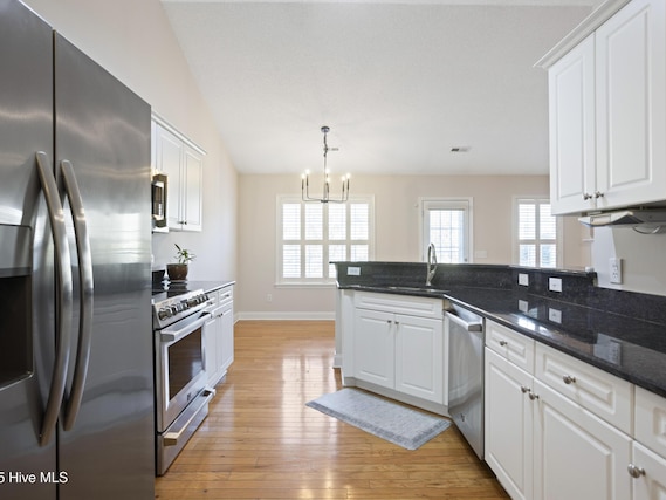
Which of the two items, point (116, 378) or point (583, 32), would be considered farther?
point (583, 32)

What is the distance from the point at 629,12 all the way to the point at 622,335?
4.24ft

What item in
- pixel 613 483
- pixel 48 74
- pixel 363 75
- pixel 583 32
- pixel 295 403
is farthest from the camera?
pixel 363 75

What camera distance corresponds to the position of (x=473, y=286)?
2.93m

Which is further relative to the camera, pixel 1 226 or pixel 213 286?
pixel 213 286

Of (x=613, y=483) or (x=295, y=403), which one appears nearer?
(x=613, y=483)

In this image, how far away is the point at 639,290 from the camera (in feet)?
5.31

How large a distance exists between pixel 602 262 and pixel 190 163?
3337 mm

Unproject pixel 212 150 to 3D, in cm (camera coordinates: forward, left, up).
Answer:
(460, 165, 136)

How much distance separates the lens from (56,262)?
30.5 inches

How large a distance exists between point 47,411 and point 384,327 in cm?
232

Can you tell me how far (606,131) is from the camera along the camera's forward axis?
1.44 m

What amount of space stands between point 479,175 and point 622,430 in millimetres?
5798

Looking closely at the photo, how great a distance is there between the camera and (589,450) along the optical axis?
3.64 feet

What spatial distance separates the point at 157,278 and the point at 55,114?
240 cm

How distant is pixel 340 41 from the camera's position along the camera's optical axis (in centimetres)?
350

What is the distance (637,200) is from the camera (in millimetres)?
1312

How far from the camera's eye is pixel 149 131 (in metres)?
1.29

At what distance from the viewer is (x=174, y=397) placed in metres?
2.02

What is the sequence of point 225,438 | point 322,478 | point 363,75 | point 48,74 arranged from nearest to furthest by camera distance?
point 48,74
point 322,478
point 225,438
point 363,75

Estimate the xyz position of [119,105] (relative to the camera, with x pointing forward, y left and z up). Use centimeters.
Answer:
(109, 69, 47)

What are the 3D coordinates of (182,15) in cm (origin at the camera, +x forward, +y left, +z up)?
(330, 149, 230)

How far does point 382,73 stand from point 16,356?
4056mm
